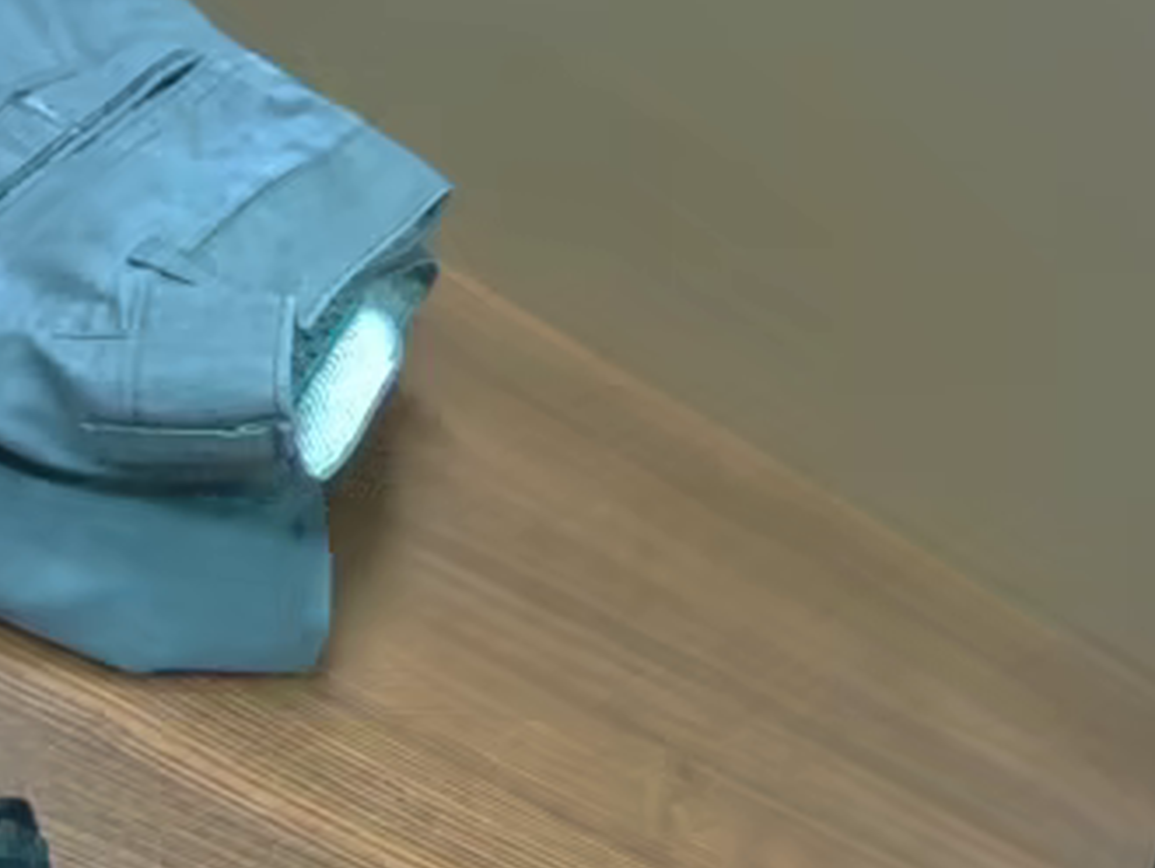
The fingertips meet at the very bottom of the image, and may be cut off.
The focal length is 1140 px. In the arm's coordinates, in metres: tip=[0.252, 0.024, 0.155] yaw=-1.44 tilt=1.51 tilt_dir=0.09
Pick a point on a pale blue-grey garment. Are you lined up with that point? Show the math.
Pale blue-grey garment: pixel (29, 225)
Going straight down, the gripper lands: below the picture
Gap right in the picture: about -0.126 m
Gap up in the picture: about 0.243 m
Picture right, in the arm's axes = (cos(yaw), sin(yaw)) = (cos(-1.44), sin(-1.44)) = (0.130, -0.991)
Picture up, in the arm's axes = (-sin(yaw), cos(yaw)) = (0.991, 0.130)
Move = gap right * picture right + gap up * picture up = -0.126 * (0.130, -0.991) + 0.243 * (0.991, 0.130) = (0.224, 0.156) m
New position = tip + move = (0.252, 0.024) + (0.224, 0.156) = (0.476, 0.180) m
Distance to move = sqrt(0.224^2 + 0.156^2) = 0.273 m
Lined up (within 0.02 m)? 0.273 >= 0.02, so no
